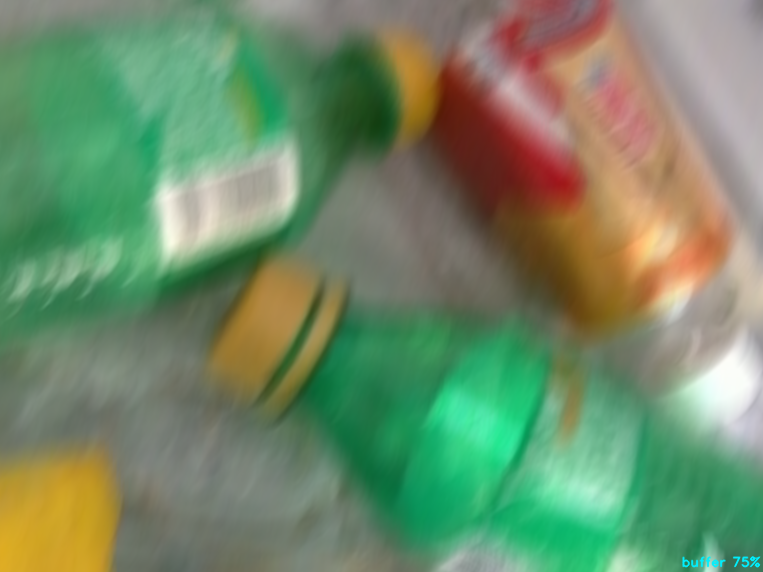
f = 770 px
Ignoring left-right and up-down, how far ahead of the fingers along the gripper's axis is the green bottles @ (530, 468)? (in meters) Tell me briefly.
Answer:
0.053 m ahead.
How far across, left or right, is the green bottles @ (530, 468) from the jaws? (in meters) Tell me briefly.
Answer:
0.009 m right, more or less.
